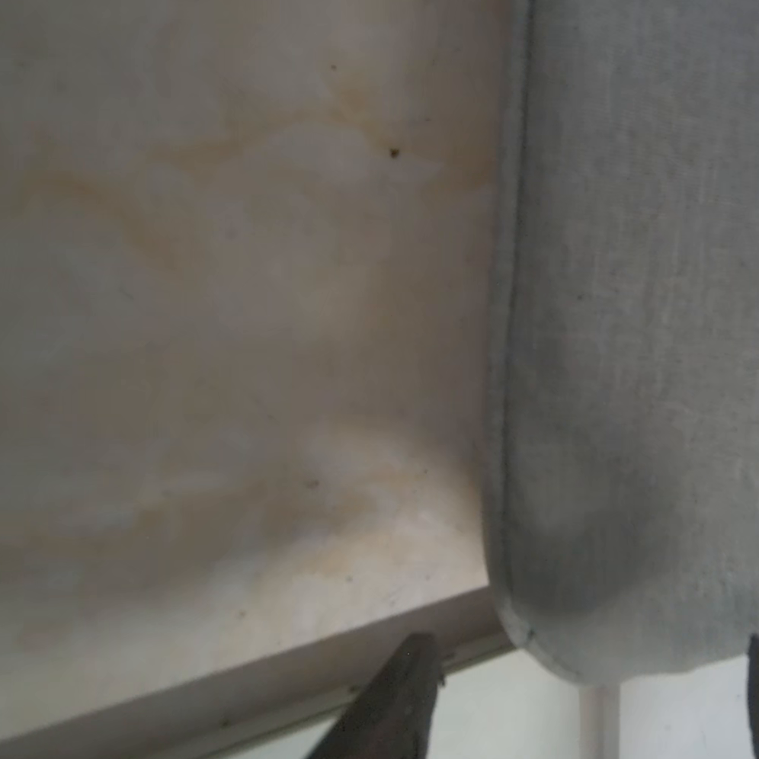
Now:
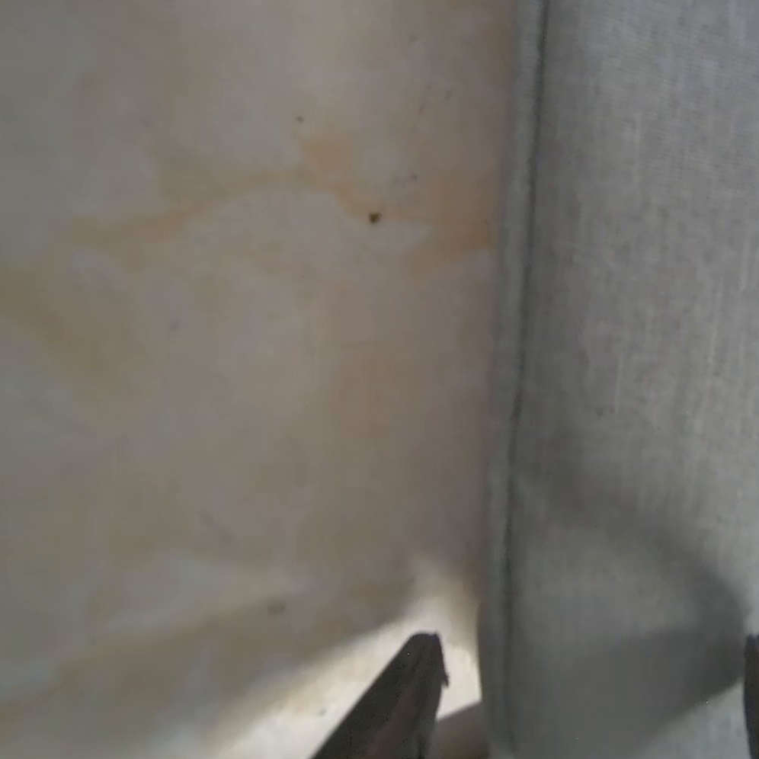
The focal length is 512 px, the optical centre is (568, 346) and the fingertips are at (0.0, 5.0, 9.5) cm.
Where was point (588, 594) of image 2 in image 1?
[573, 455]
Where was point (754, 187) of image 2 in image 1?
[710, 116]
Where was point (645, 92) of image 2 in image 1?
[616, 33]
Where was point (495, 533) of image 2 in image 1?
[495, 400]
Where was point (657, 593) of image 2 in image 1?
[632, 463]
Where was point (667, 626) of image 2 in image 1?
[641, 493]
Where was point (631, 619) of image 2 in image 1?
[610, 482]
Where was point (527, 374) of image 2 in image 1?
[521, 268]
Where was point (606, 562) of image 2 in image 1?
[587, 431]
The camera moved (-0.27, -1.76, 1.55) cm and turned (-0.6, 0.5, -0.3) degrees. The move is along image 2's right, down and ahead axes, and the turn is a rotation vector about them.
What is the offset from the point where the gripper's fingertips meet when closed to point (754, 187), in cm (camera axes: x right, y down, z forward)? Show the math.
In image 1: (710, 116)
Lens distortion: small, but non-square pixels can throw off triangulation
Depth by eye ~ 8.8 cm
Right of the camera ~ 3.2 cm
Down from the camera ~ -2.5 cm
From the fingertips = (right, down, depth) - fingertips = (3.2, -2.5, 8.8) - (0.0, 5.0, 9.5) = (3.2, -7.5, -0.7) cm
Would the fingertips close on that exact spot? no
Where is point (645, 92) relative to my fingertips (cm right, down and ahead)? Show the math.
In image 1: (616, 33)
Lens distortion: small, but non-square pixels can throw off triangulation
Depth by eye ~ 8.1 cm
Right of the camera ~ 1.2 cm
Down from the camera ~ -3.8 cm
From the fingertips = (right, down, depth) - fingertips = (1.2, -3.8, 8.1) - (0.0, 5.0, 9.5) = (1.2, -8.8, -1.4) cm
Would the fingertips close on that exact spot? no
